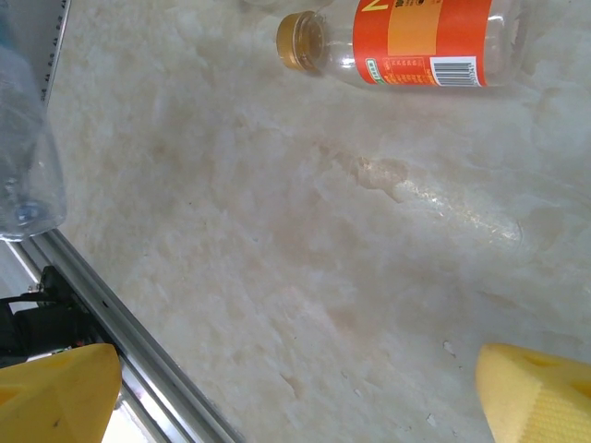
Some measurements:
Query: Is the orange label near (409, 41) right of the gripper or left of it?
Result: Right, I think.
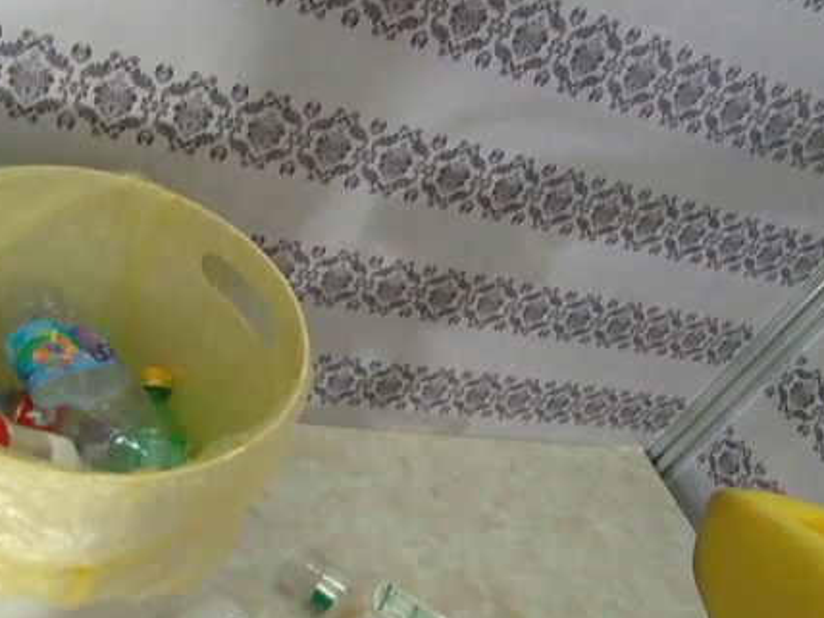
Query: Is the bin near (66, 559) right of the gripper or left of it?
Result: Left, I think.
